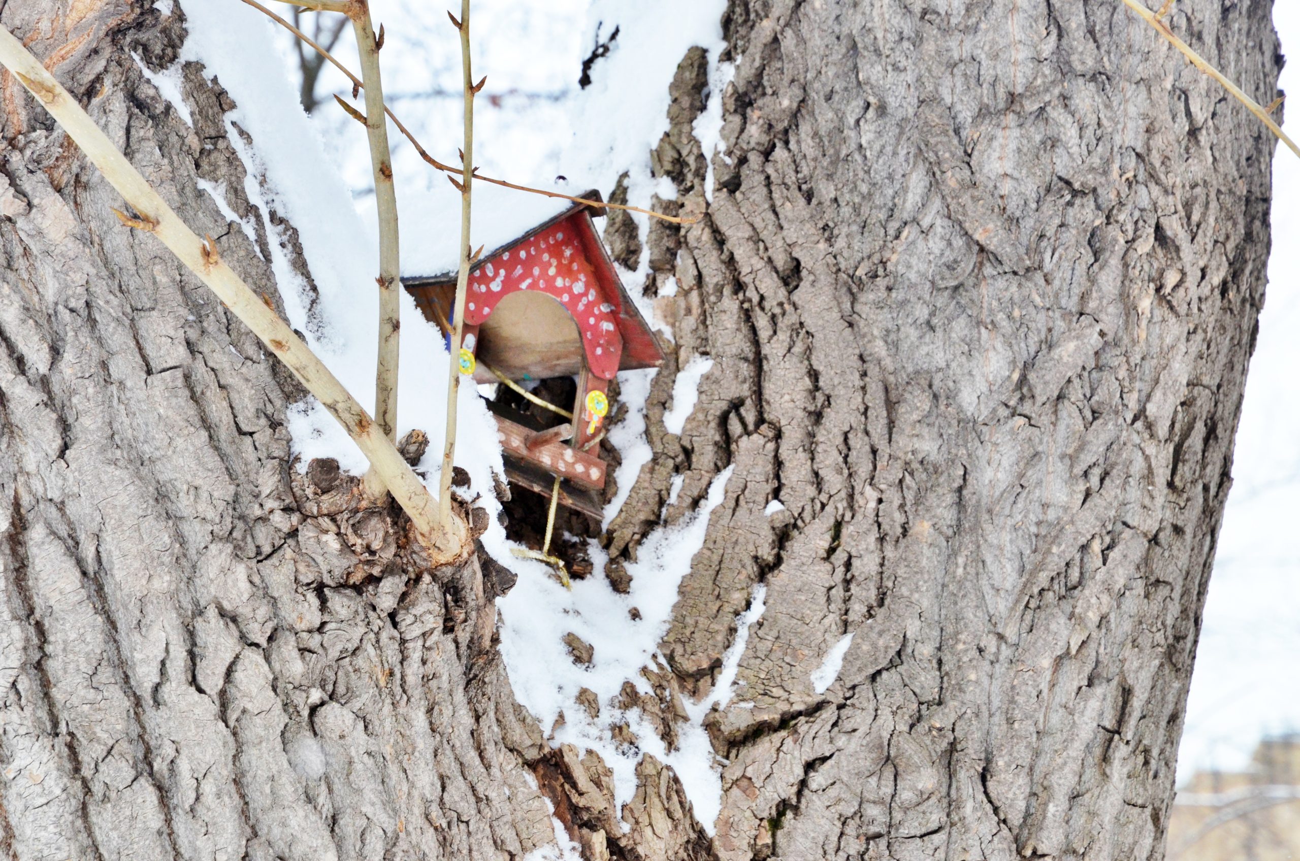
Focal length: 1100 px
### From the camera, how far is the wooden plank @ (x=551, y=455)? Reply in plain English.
Maybe 87.4 cm.

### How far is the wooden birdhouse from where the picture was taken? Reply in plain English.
The camera is 92.5 cm from the wooden birdhouse.

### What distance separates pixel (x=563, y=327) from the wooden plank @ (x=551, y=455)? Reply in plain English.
Around 11.4 cm.

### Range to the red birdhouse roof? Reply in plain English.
87.6 cm.

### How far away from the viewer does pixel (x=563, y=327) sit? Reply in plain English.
About 91.5 cm from the camera.

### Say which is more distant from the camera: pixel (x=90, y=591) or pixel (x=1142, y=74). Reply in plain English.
Pixel (x=1142, y=74) is the more distant one.

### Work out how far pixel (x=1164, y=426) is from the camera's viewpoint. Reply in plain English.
It's about 80.4 cm away.

